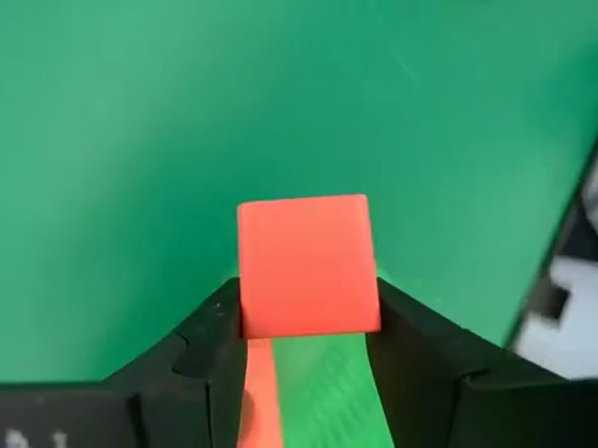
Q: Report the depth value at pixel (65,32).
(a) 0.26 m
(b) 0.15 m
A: (b)
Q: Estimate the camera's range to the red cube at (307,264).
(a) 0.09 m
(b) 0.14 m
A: (a)
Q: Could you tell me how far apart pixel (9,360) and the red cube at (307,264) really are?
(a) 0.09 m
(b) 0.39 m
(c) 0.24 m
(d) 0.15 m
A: (d)
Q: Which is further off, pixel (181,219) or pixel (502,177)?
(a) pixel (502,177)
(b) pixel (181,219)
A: (a)
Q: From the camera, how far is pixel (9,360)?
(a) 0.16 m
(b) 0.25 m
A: (a)
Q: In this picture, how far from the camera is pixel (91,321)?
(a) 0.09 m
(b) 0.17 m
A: (b)
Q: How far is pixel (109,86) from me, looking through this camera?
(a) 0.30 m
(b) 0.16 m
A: (b)
